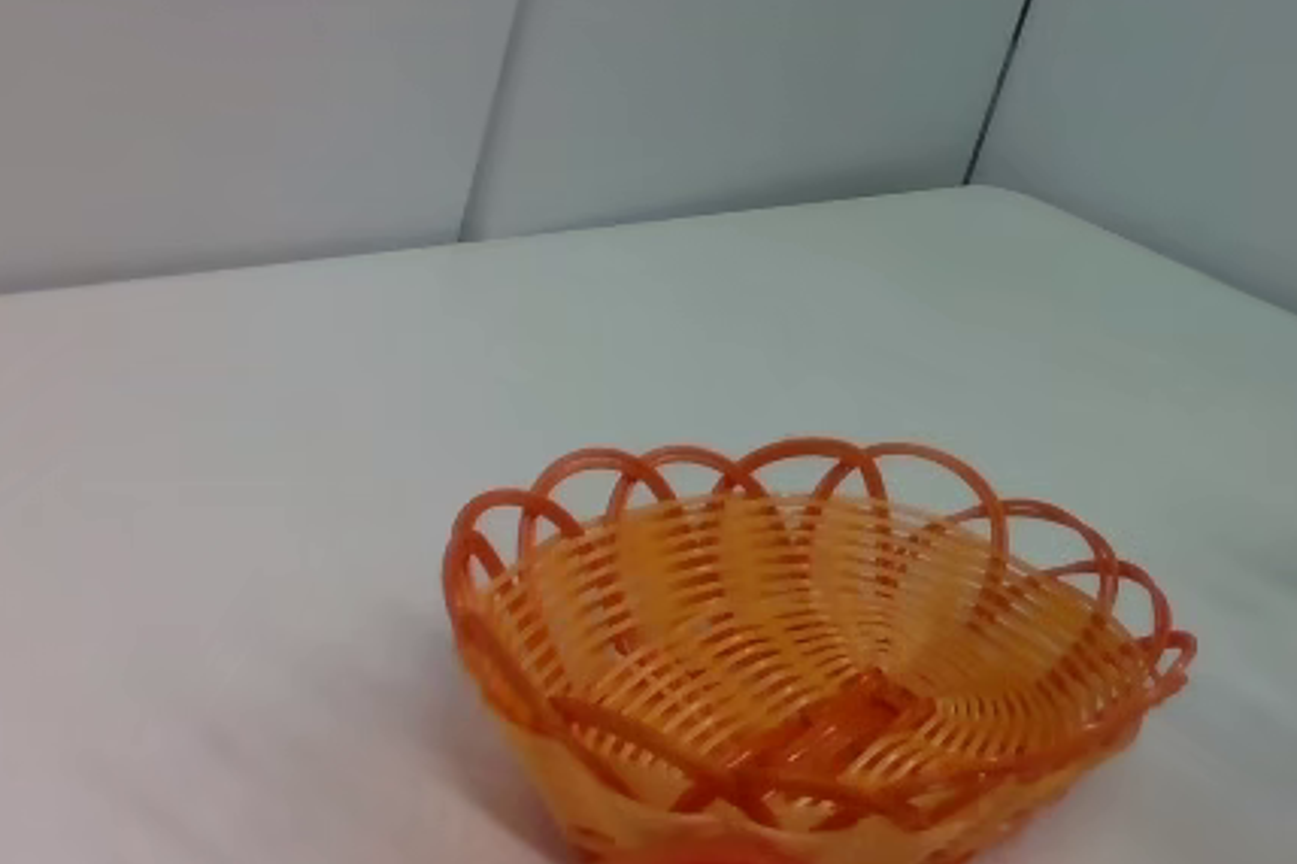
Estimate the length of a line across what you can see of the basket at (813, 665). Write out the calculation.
Real size ≈ 13.9 cm
Edge pixels: (446, 607), (1148, 710)
Size in pixels = √((1148 − 446)² + (710 − 607)²) = 710 px
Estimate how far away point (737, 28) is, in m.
0.71
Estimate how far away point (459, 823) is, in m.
0.34
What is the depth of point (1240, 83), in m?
0.88
